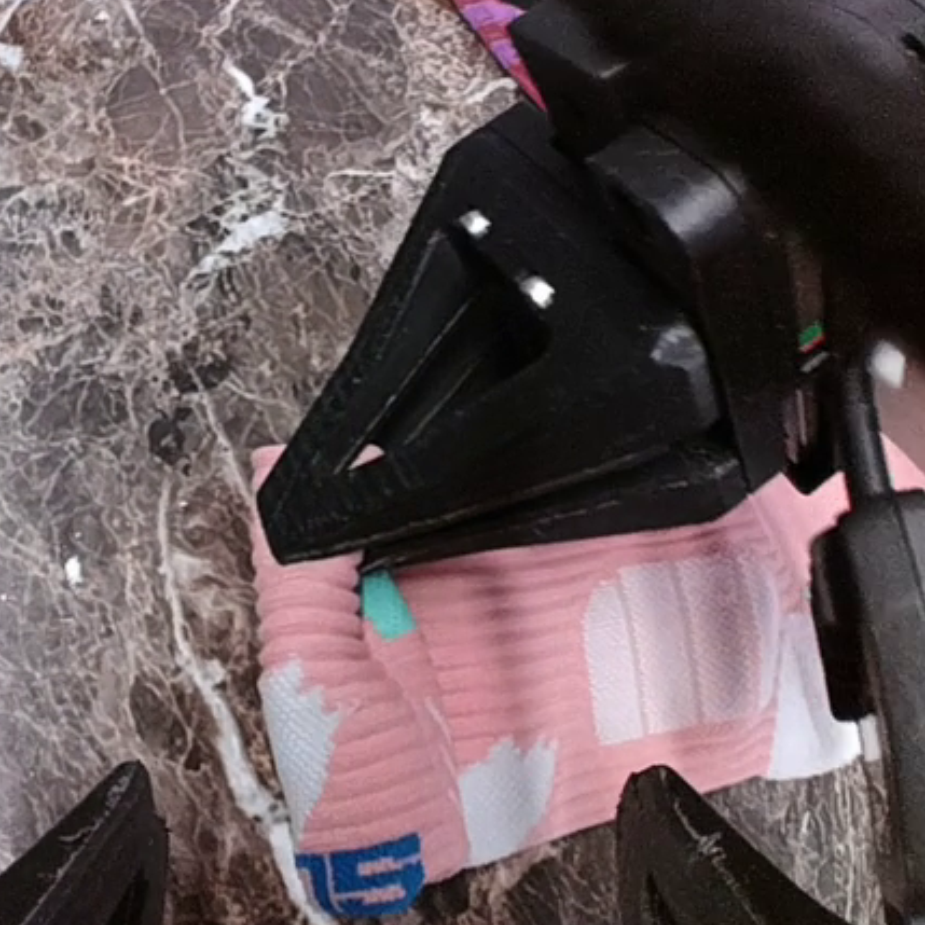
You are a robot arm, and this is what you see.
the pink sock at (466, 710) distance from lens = 13.4 cm.
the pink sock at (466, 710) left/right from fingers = 1.3 cm to the right.
